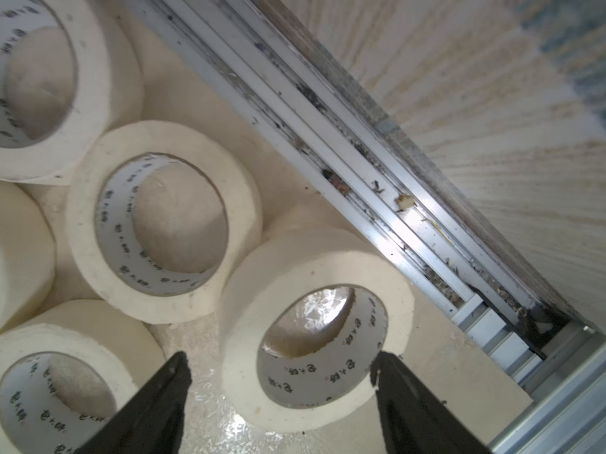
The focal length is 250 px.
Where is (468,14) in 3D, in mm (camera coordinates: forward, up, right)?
(95, 71, 59)

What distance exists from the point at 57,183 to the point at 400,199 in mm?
258

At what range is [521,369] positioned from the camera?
239mm

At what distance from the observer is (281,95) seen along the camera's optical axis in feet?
0.72

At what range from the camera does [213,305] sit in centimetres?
15.7

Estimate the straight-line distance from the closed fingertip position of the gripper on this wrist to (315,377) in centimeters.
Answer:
9.4

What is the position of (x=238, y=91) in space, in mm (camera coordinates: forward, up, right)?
(192, 97, -51)

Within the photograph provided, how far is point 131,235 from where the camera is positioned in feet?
0.58

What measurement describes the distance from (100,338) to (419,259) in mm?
245

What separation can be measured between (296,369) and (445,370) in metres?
0.12

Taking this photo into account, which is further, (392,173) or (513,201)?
(392,173)

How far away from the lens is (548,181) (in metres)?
0.13

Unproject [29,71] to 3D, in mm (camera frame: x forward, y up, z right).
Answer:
(162, 100, -190)

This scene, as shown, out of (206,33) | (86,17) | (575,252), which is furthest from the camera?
(206,33)

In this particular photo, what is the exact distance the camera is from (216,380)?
8.00 inches

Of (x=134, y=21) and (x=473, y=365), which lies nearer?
(x=134, y=21)

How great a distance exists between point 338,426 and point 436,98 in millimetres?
235

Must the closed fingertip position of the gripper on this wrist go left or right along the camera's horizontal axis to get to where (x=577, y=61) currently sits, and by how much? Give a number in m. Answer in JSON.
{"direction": "right", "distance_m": 0.088}

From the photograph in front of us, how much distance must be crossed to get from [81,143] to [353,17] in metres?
0.17

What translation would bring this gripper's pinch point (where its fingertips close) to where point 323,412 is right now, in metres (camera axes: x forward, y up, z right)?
(0.068, -0.059, 0.019)

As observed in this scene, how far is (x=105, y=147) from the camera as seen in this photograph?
138 millimetres

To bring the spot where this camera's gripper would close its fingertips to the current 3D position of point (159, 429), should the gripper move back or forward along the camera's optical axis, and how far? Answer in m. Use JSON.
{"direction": "back", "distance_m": 0.022}

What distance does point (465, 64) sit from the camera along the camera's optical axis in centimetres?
11.1

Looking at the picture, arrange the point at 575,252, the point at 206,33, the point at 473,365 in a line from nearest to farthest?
the point at 575,252 → the point at 206,33 → the point at 473,365

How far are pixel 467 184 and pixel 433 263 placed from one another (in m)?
0.07

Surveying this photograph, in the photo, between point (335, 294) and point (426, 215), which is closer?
point (335, 294)

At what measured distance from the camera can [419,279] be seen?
221 millimetres
